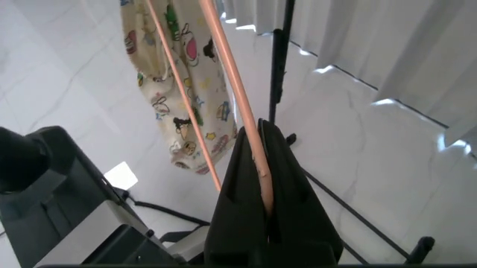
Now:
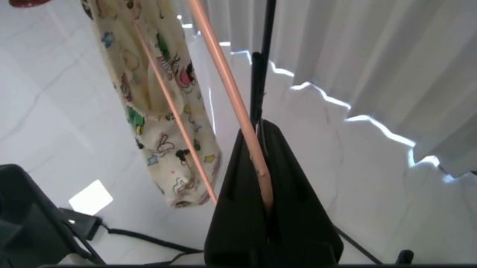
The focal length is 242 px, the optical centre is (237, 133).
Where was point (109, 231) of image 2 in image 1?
[136, 203]
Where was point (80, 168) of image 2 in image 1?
[110, 146]
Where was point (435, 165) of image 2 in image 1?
[467, 152]
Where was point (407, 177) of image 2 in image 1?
[434, 162]
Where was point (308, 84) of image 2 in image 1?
[332, 67]
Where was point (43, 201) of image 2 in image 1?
[83, 157]
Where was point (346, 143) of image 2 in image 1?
[369, 128]
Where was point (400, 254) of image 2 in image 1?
[419, 242]
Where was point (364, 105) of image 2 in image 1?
[392, 89]
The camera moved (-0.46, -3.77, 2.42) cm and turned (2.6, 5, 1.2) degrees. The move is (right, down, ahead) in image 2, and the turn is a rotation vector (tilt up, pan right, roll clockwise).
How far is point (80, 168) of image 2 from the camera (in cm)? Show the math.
In image 1: (110, 146)
Lens distortion: small
Corrected for the turn = (110, 146) rotated by (-2.6, -5, -1.2) degrees = (82, 161)
Disparity in y = 161 − 168 = -7 px, too small to triangulate
Depth by eye ≈ 125.7 cm
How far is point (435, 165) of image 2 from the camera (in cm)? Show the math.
In image 1: (467, 152)
Lens distortion: small
Corrected for the turn = (467, 152) rotated by (-2.6, -5, -1.2) degrees = (431, 157)
Disparity in y = 157 − 165 = -8 px, too small to triangulate
Depth by eye ≈ 125.5 cm
